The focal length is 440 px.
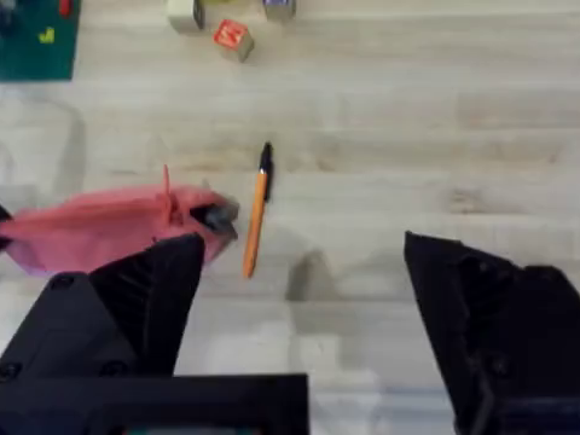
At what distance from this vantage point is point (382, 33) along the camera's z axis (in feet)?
1.614

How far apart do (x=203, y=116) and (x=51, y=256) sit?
0.690 ft

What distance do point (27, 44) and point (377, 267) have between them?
18.98 inches

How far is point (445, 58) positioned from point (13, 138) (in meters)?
0.496

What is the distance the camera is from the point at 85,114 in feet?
1.676

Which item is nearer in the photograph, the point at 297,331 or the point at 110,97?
the point at 297,331

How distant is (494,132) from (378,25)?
0.573 feet

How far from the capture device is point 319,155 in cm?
47.5

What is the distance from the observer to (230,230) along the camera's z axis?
0.465 meters

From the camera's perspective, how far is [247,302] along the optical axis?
45.7 cm

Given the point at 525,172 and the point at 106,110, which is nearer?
the point at 525,172

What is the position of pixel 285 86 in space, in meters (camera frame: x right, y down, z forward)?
(-0.005, -0.147, 0.492)

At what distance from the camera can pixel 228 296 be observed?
18.11 inches

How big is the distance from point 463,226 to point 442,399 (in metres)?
0.170

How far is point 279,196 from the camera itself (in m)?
0.472

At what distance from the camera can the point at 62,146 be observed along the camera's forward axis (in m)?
0.507

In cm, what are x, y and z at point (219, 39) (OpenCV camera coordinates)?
(-7.6, -19.3, 47.7)

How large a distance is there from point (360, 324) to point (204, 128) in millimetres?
269

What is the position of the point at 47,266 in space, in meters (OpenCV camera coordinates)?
(-0.233, 0.047, 0.432)

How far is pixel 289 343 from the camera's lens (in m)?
0.447

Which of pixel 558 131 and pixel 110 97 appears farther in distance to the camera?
pixel 110 97
